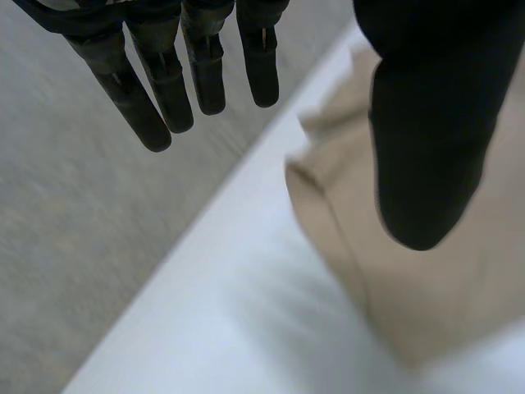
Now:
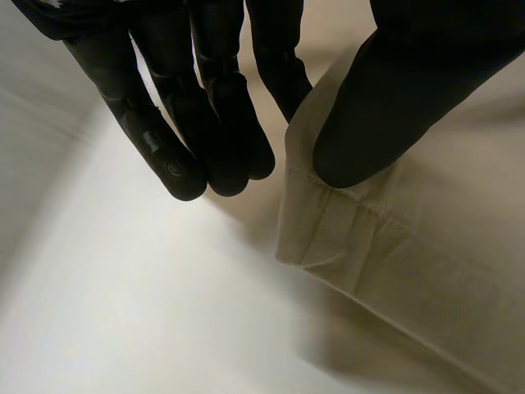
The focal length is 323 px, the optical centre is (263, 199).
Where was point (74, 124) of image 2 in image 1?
[222, 128]
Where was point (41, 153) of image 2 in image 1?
[188, 149]
